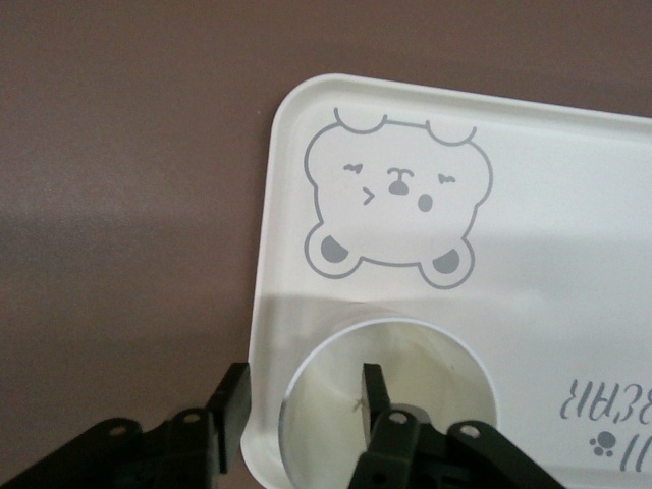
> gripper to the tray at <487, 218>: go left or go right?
right
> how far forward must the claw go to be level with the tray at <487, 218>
About 61 millimetres along the axis.
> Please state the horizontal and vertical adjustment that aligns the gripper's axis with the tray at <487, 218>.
It's 98 millimetres right and 74 millimetres up in the gripper's frame.
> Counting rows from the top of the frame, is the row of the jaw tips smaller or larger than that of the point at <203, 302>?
The row number is larger for the jaw tips.
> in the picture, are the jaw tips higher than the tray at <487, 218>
No.
